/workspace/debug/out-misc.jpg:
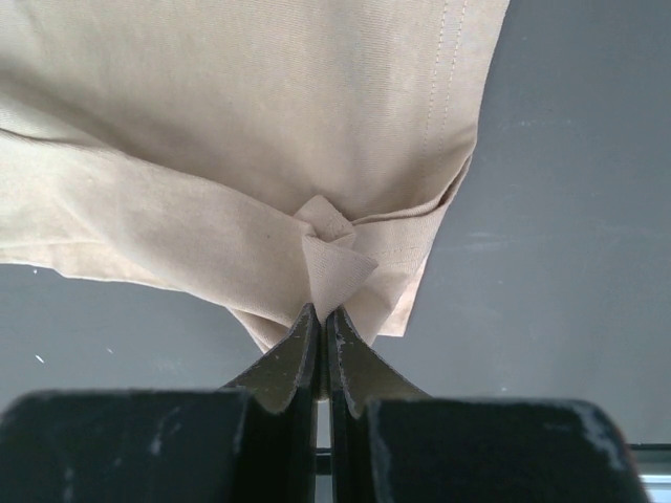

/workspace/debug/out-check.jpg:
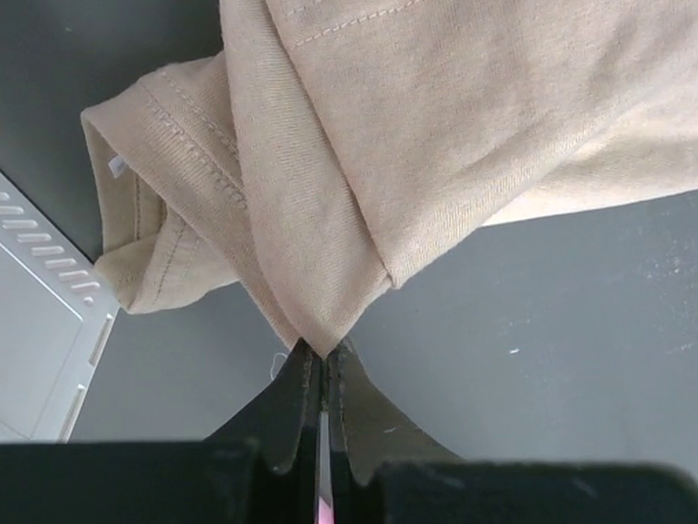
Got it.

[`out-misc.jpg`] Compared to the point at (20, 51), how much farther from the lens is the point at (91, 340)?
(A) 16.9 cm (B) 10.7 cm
(B)
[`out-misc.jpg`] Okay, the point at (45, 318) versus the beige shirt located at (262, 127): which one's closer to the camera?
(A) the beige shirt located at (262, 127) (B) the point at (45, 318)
(A)
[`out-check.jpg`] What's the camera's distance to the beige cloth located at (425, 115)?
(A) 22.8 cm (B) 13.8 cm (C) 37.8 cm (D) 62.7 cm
(B)
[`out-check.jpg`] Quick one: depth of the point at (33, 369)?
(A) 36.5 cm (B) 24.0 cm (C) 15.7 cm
(C)
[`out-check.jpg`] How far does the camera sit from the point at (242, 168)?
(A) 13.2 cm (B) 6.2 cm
(A)
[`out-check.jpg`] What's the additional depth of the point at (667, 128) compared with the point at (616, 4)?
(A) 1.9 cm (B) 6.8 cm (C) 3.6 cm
(C)
